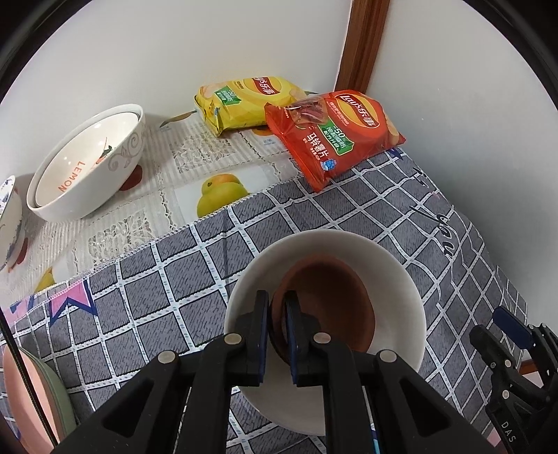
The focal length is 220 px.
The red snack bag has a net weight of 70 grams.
Input: I want to know how far the spot at pixel (273, 314) is from the red chip bag at (335, 133). Answer in m. No need to be exact.
Output: roughly 0.20 m
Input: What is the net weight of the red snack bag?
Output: The red snack bag has a net weight of 70 grams.
Input: What distance is the yellow chip bag at (244, 101) from the camera at (m)? No need to be exact.
Output: The depth is 0.24 m.
Input: Need the closer of the spot at pixel (425, 170) and the brown bowl at (331, 307) to the camera.
Output: The brown bowl at (331, 307), it seems.
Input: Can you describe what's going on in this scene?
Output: A black gripper is reaching down over a brown bowl nested inside a white one on a patterned tablecloth. A yellow and a red snack bag lie near the back edge, and more dishes sit along the left side.
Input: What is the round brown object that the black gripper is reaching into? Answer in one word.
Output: Bowl
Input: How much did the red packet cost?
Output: Can't tell from the photo.
Input: depth of the red chip bag at (335, 133)
Answer in m. No need to be exact.
Output: 0.21 m.
